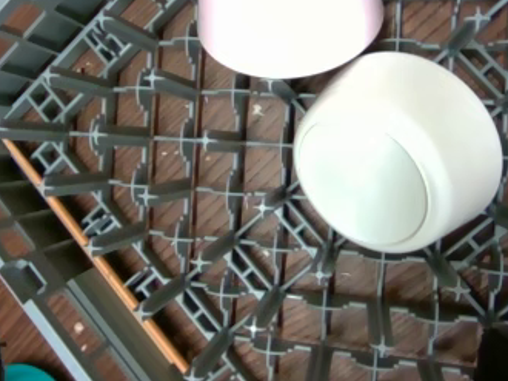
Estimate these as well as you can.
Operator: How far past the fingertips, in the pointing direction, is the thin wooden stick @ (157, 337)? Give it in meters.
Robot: 0.224 m.
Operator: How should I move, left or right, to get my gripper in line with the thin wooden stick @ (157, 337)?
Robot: Left.
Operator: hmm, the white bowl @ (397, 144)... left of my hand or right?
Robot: Right.
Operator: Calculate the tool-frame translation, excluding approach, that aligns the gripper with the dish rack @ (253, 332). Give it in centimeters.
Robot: 1.1 cm to the right and 20.5 cm down.
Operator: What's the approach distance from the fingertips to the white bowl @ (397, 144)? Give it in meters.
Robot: 0.159 m.
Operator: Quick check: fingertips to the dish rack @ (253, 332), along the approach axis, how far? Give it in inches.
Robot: 8.9 in.
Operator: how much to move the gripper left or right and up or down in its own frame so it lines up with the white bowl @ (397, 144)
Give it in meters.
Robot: 0.079 m to the right and 0.022 m down.
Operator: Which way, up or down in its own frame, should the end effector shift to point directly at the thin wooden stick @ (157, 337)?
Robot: Down.
